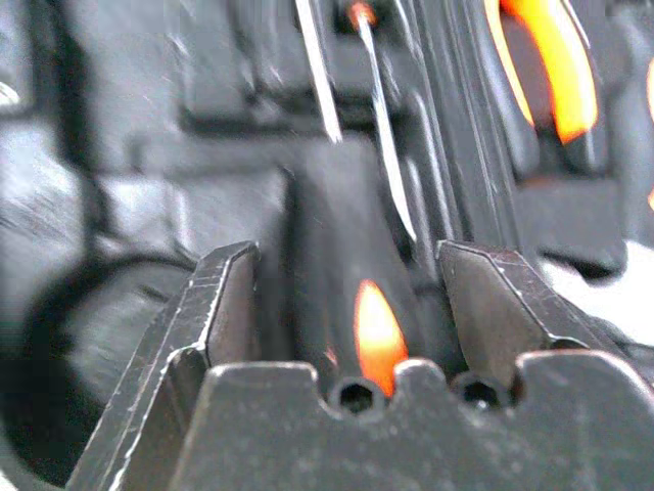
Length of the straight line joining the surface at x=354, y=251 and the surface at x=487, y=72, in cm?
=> approximately 8.1 centimetres
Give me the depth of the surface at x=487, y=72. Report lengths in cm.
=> approximately 13.9 centimetres
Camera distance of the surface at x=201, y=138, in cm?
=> approximately 12.0 centimetres
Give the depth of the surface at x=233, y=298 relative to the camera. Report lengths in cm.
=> approximately 8.0 centimetres
